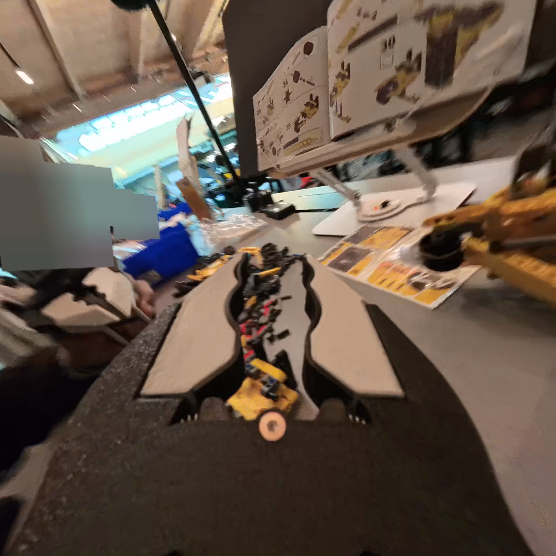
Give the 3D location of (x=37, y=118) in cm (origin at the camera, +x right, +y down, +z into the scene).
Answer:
(-453.6, -302.1, 440.5)

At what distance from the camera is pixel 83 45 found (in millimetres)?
3695

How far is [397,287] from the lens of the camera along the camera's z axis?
24.4 cm

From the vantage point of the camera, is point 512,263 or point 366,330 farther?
point 512,263

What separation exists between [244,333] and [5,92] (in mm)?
6430

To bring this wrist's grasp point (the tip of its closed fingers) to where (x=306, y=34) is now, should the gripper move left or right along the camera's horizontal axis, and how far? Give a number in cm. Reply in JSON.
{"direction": "right", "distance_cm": 3.5}

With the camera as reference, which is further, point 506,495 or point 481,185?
point 481,185

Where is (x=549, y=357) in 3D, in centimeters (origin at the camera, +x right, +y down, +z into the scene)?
(16.6, 4.9, 14.2)

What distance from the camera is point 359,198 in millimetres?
463

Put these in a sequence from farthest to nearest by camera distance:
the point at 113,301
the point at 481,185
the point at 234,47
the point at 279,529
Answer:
the point at 234,47 > the point at 481,185 > the point at 113,301 > the point at 279,529

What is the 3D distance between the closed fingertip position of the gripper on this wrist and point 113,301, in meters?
0.135

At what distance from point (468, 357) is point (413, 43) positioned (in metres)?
0.263

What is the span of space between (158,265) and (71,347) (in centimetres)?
37.1

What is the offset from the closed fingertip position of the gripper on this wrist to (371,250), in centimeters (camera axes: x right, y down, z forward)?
(12.9, -2.3, 16.8)

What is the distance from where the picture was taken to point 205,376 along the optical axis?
66 millimetres

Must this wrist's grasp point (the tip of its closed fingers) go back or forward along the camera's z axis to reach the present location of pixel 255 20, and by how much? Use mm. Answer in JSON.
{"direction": "forward", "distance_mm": 212}

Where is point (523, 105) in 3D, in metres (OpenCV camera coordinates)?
(2.669, -1.876, 2.533)

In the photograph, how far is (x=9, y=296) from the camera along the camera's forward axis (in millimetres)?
882

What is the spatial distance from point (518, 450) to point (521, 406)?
0.025 m

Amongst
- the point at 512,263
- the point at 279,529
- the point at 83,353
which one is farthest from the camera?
the point at 83,353

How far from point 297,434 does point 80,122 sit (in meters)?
6.912

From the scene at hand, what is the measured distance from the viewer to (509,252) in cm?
15.9

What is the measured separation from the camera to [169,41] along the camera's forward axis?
1414mm

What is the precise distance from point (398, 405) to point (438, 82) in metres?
0.266

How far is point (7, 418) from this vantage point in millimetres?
296

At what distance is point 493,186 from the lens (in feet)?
1.085

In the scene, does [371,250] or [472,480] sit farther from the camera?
[371,250]
